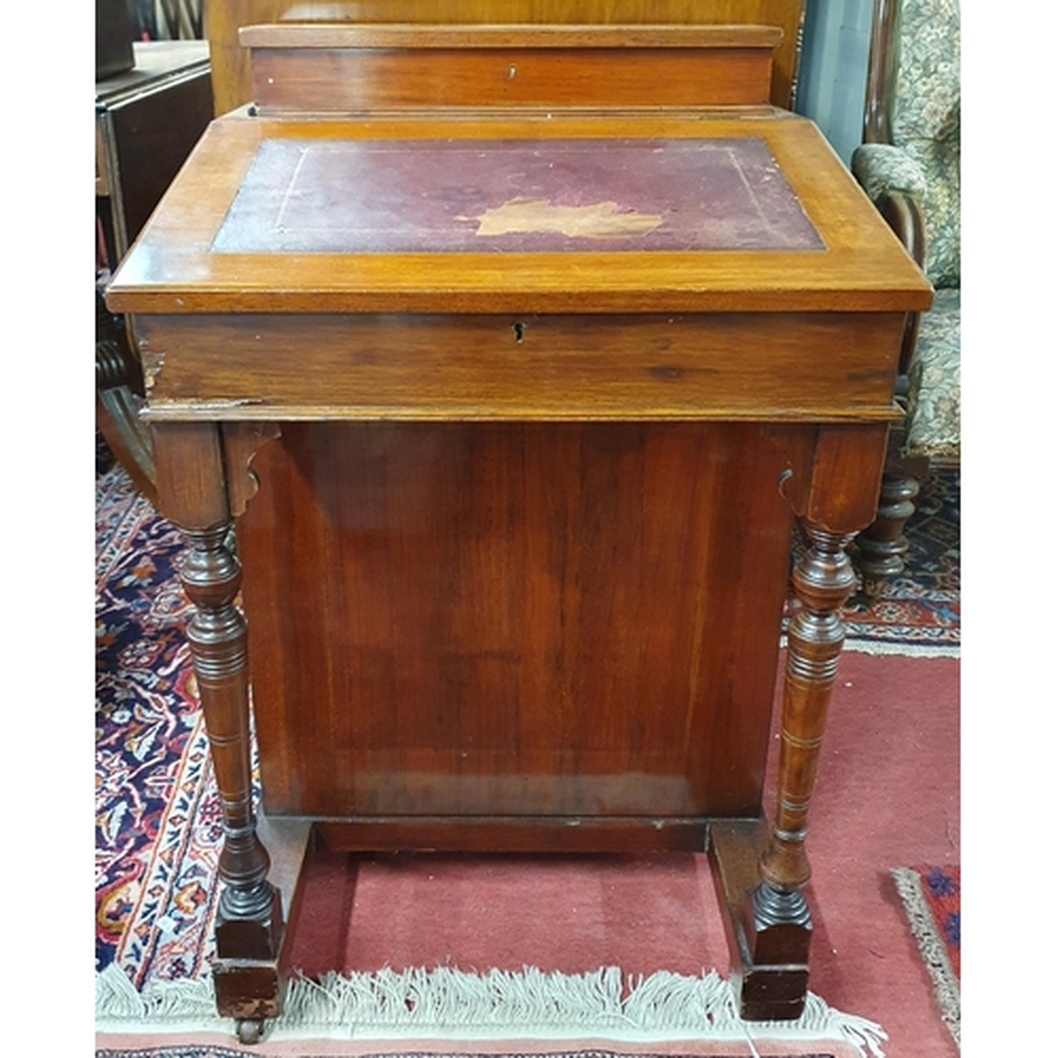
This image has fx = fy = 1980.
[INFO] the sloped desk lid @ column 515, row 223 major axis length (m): 0.52
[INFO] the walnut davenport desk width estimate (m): 0.57
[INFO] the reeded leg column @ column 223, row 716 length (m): 0.47
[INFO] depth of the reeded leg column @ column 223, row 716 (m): 1.51
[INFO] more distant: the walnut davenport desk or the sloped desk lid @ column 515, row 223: walnut davenport desk
